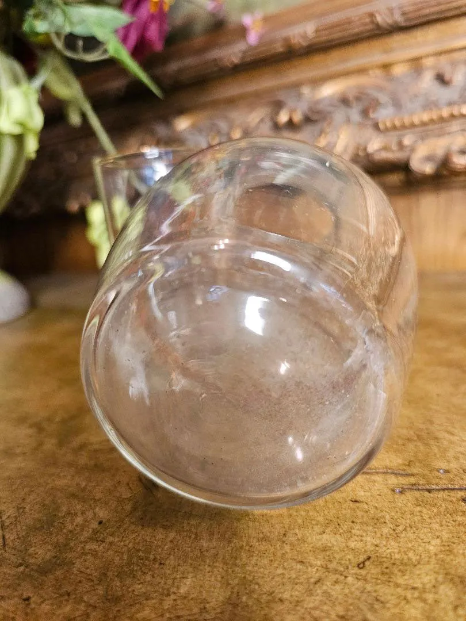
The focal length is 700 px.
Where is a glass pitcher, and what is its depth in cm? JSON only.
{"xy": [253, 325], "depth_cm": 26.2}
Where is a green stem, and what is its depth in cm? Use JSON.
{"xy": [97, 126], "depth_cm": 39.3}
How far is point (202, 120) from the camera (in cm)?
48.6
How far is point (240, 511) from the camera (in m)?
0.25
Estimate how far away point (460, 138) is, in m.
0.40
